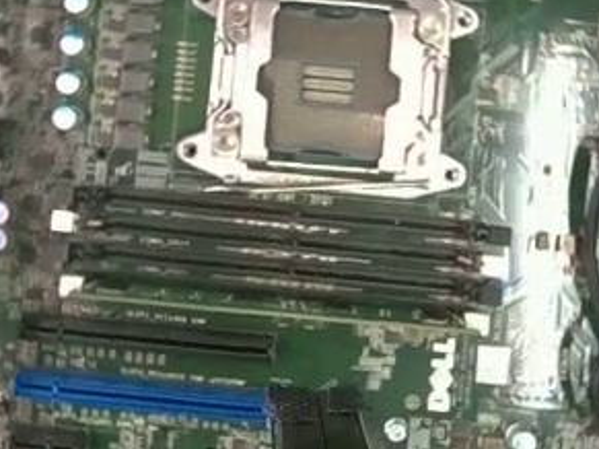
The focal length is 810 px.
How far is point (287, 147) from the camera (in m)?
0.295
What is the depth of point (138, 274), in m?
0.295
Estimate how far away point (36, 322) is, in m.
0.288
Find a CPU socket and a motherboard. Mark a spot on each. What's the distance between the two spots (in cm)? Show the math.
CPU socket: pixel (328, 66), depth ≈ 29.6 cm
Motherboard: pixel (235, 106), depth ≈ 29.4 cm
Gap in the image plane ≈ 3.6 cm
Depth gap = 29.6 - 29.4 = 0.2 cm
Distance = √(gap in the image plane² + depth gap²) = √(3.6² + 0.2²) = 3.6 cm
